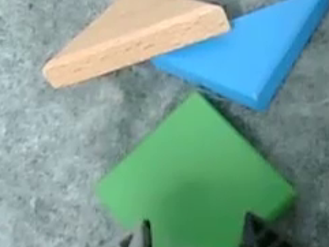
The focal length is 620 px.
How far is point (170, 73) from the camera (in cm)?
14.6
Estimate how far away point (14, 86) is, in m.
0.16
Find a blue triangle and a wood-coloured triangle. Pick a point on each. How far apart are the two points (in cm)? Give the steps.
Blue triangle: at (250, 52), depth ≈ 13.6 cm
Wood-coloured triangle: at (137, 33), depth ≈ 13.6 cm
Gap across the image ≈ 2.5 cm
Depth gap = 13.6 - 13.6 = 0.0 cm
Straight-line distance = √(gap across the image² + depth gap²) = √(2.5² + 0.0²) = 2.5 cm
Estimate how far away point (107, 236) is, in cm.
14.8
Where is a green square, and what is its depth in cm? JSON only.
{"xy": [195, 186], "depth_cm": 13.5}
